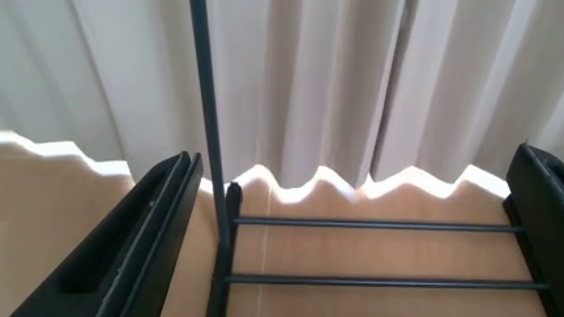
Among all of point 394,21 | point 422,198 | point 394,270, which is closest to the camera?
point 394,21

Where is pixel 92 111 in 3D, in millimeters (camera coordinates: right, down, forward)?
(-466, -115, 1106)

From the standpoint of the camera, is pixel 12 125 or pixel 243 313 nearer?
pixel 243 313

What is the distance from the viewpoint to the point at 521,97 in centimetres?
97.7

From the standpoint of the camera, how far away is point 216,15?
2.842 feet

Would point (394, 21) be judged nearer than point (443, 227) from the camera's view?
Yes

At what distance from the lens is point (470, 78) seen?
928mm

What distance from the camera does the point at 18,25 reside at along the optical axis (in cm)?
96.8

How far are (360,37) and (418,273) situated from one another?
1.820ft

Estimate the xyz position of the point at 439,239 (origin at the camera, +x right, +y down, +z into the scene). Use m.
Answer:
(0.402, 0.206, 1.045)

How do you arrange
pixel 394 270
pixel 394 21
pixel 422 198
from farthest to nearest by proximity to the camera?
pixel 422 198
pixel 394 270
pixel 394 21

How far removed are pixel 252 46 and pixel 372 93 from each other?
279 mm

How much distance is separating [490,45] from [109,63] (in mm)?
809

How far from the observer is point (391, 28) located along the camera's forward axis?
2.732 feet

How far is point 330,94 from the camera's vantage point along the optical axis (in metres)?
1.01

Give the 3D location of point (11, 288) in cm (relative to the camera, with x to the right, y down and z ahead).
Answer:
(-59.0, 28.8, 96.9)

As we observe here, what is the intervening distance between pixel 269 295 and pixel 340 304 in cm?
15.8

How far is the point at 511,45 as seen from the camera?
0.87 m

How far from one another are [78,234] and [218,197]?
43.0 centimetres

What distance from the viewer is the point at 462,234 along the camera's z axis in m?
1.05

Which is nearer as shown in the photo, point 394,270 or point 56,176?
point 394,270

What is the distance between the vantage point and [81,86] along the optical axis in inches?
41.49

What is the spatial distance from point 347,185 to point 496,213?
41.4 centimetres
